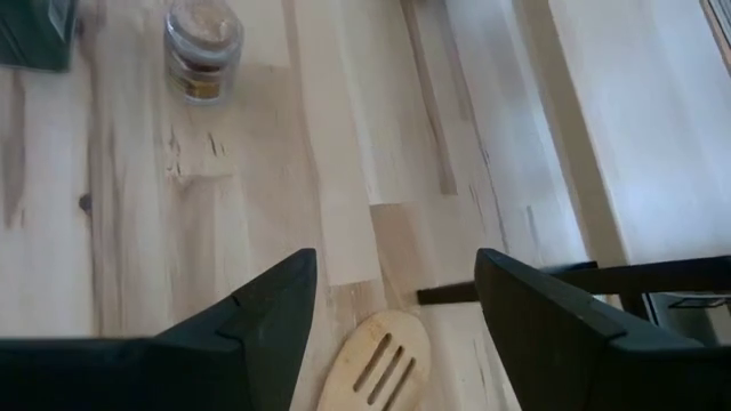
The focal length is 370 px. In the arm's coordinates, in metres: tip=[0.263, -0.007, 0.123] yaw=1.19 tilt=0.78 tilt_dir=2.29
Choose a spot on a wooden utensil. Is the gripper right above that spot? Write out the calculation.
Wooden utensil: at (371, 365)
Where the gripper would land: (288, 298)
Error right in the picture ≈ 0.054 m
Error up in the picture ≈ -0.040 m
Picture right, in the arm's axes = (cos(yaw), sin(yaw)) = (cos(1.19), sin(1.19)) = (0.372, 0.928)
Picture up, in the arm's axes = (-sin(yaw), cos(yaw)) = (-0.928, 0.372)
Move = error right * picture right + error up * picture up = 0.054 * (0.372, 0.928) + (-0.040) * (-0.928, 0.372) = (0.057, 0.035) m
New position = tip + move = (0.263, -0.007) + (0.057, 0.035) = (0.320, 0.028) m
Length of the move = sqrt(0.057^2 + 0.035^2) = 0.067 m
Lined up (within 0.02 m)? 0.067 >= 0.02, so no
